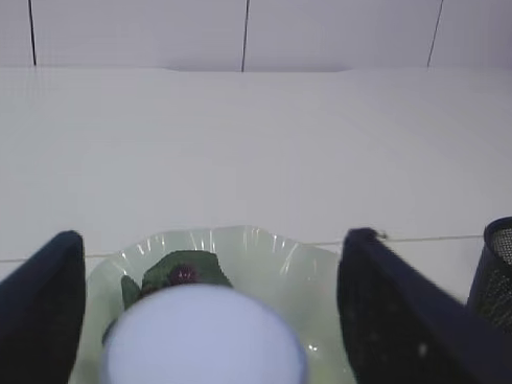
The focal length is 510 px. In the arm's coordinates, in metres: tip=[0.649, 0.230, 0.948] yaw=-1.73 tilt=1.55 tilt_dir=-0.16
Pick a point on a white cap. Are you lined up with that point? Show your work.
White cap: at (202, 346)
Where the gripper would land, going straight down: below the picture
Offset right in the picture ≈ -0.002 m
Offset up in the picture ≈ -0.031 m (as if seen from straight overhead; perspective puts the point's pixel above the landing spot)
Picture right, in the arm's axes = (cos(yaw), sin(yaw)) = (cos(-1.73), sin(-1.73)) = (-0.159, -0.987)
Picture up, in the arm's axes = (-sin(yaw), cos(yaw)) = (0.987, -0.159)
Move = offset right · picture right + offset up · picture up = -0.002 · (-0.159, -0.987) + (-0.031) · (0.987, -0.159) = (-0.030, 0.007) m
New position = tip + move = (0.649, 0.230) + (-0.030, 0.007) = (0.619, 0.237) m
Length of the move = √((-0.030)² + 0.007²) = 0.031 m
Lined up (within 0.02 m)? 0.031 ≥ 0.02, so no
